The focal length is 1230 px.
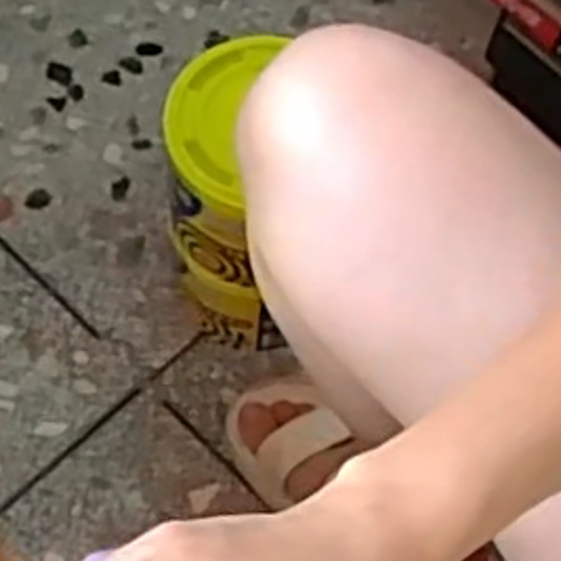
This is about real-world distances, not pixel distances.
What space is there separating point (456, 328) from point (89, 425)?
473 millimetres

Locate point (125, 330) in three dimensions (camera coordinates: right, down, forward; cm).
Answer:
(-12.7, 4.2, 100.7)

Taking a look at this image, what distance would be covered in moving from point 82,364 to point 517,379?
0.625m

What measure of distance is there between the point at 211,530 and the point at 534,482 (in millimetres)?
109

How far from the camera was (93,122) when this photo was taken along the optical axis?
3.579ft

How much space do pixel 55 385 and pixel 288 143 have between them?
46.6cm

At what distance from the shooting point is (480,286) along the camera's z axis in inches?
22.13

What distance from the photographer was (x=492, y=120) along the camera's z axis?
1.891 feet

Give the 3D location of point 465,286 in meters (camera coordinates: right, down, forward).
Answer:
(0.084, 0.003, 0.562)

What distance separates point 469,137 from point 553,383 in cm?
18.4

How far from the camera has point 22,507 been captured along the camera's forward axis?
942mm

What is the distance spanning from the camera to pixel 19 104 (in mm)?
1098

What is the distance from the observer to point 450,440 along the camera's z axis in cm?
40.6

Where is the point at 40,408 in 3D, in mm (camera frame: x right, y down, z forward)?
(-190, 102, 976)

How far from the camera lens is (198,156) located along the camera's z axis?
2.651ft

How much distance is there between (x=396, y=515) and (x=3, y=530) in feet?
2.008

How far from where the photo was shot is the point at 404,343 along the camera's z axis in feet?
1.885

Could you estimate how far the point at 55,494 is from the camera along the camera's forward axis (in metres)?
0.948
